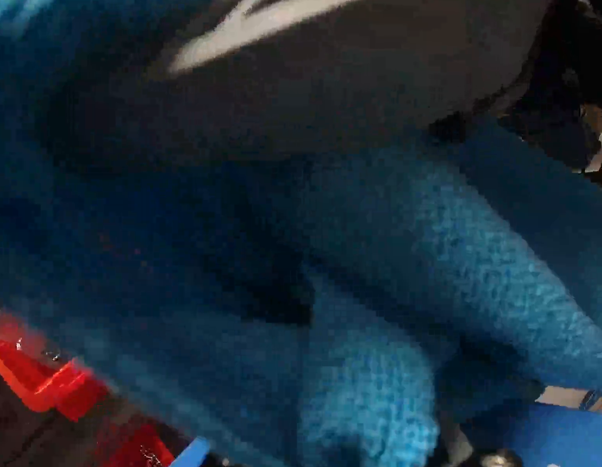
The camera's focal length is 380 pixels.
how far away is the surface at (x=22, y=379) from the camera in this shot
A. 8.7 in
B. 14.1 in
A
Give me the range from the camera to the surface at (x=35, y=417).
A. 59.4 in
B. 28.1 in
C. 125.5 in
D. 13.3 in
D
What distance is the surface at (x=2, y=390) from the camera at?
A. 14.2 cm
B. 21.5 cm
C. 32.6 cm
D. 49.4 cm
C
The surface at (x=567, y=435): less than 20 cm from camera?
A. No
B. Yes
B
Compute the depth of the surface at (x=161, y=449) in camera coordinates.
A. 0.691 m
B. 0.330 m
B
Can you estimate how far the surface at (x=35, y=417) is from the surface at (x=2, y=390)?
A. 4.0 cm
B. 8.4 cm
A
